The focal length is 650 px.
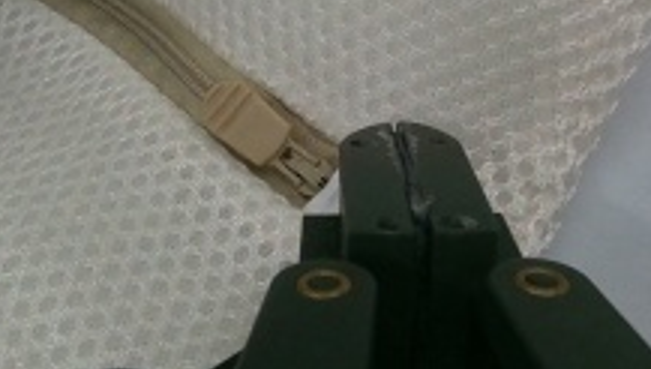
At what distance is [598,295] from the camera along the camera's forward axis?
67mm

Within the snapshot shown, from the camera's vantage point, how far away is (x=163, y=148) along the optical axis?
10.5 centimetres

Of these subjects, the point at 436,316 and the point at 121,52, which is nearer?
the point at 436,316

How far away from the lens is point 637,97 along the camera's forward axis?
11.3cm

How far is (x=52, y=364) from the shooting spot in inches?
3.62

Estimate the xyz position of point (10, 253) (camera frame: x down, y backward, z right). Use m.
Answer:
(0.010, -0.099, -0.047)

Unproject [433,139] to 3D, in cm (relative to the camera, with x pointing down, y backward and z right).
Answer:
(-0.6, -9.1, 1.5)

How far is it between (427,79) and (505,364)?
0.05 metres

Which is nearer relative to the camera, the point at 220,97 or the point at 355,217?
the point at 355,217

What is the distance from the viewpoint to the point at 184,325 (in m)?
0.09

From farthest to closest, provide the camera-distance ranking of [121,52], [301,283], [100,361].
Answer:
[121,52] > [100,361] > [301,283]

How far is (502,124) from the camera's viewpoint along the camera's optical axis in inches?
3.67

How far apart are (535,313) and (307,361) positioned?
0.02 meters

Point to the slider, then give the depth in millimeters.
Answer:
(241, 121), 104 millimeters

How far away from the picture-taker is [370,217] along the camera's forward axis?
7.6cm

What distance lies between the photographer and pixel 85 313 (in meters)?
0.09

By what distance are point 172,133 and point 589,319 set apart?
0.07 meters
